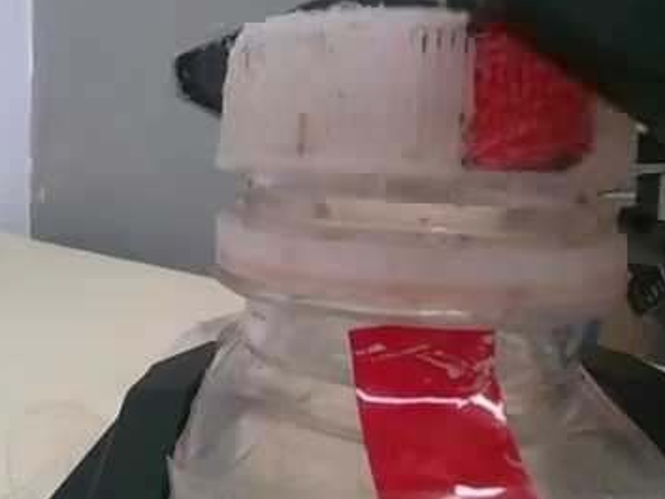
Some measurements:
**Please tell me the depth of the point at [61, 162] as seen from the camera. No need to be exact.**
roughly 89 centimeters

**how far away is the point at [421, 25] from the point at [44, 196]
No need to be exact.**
roughly 92 centimeters

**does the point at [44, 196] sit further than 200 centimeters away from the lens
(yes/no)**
no

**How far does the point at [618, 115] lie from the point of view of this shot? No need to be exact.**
roughly 6 centimeters

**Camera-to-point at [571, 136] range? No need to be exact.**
roughly 6 centimeters

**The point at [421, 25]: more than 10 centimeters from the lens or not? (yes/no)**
no

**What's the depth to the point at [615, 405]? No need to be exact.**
roughly 7 centimeters

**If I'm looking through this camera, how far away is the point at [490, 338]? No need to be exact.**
roughly 6 centimeters

